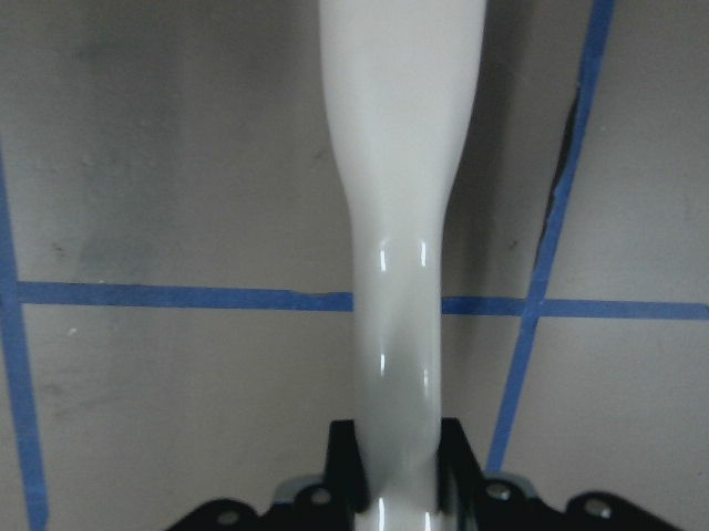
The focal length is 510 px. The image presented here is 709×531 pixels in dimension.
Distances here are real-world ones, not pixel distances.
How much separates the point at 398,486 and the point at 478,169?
14.3cm

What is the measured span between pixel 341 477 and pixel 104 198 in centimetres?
15.0

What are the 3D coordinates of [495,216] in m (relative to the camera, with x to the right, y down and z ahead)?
(0.062, -0.021, 0.237)

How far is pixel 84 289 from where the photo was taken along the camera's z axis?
217 millimetres

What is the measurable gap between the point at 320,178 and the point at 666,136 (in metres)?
0.16

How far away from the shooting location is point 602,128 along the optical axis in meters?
0.23

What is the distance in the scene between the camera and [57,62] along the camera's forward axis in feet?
0.61

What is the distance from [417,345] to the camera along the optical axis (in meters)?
0.14

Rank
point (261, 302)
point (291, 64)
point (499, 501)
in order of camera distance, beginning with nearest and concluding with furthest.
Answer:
1. point (499, 501)
2. point (291, 64)
3. point (261, 302)

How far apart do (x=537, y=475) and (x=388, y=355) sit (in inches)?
8.72

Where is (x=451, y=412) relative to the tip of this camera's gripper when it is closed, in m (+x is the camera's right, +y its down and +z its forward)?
(0.038, 0.021, 0.116)

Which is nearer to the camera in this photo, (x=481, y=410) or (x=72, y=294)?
(x=72, y=294)

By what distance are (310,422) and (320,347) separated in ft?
0.14

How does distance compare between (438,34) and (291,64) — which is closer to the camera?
(438,34)

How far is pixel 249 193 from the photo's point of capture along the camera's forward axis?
0.21m

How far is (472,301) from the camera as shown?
0.25 meters

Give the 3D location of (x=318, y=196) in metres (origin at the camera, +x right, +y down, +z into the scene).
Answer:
(-0.018, -0.028, 0.221)

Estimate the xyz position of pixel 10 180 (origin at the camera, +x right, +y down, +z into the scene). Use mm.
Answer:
(-135, -31, 197)

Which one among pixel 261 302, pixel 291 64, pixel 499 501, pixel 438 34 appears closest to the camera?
pixel 499 501

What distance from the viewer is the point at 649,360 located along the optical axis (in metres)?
0.29

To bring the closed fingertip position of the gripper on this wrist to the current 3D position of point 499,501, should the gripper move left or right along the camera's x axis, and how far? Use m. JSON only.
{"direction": "right", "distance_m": 0.019}

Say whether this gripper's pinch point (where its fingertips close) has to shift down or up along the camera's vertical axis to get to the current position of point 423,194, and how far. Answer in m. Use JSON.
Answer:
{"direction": "up", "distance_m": 0.078}

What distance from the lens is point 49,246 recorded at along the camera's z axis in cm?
20.8

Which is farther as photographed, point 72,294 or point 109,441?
point 109,441

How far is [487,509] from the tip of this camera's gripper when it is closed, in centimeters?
5.6

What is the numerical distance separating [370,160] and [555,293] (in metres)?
0.17

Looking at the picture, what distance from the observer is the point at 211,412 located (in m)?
0.25
